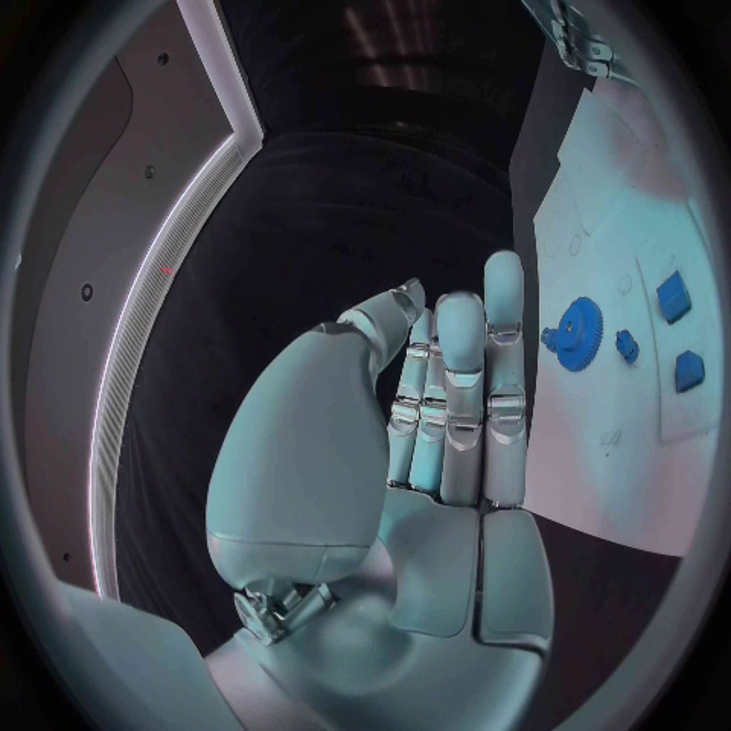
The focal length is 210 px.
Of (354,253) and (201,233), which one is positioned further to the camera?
(201,233)

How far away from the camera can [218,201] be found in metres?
0.95

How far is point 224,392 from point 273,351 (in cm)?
23.1

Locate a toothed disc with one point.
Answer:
(573, 329)

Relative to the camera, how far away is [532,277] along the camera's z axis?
27.3cm

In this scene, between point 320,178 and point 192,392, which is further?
point 320,178

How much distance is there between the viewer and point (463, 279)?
0.64 meters

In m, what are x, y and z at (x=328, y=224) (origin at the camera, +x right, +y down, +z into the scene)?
(-0.159, -0.444, 0.734)

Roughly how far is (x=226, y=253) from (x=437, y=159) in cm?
104.5

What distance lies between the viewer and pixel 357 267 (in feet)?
2.21

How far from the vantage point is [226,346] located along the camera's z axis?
67.1cm

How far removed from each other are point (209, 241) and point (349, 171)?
2.591ft

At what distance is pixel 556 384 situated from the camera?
180mm

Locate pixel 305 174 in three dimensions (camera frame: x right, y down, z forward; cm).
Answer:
(-31.5, -76.5, 83.9)

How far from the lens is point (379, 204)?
724 millimetres

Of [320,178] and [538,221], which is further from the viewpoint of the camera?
[320,178]

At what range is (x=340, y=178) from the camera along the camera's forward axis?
31.06 inches

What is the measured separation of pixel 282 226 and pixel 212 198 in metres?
0.71
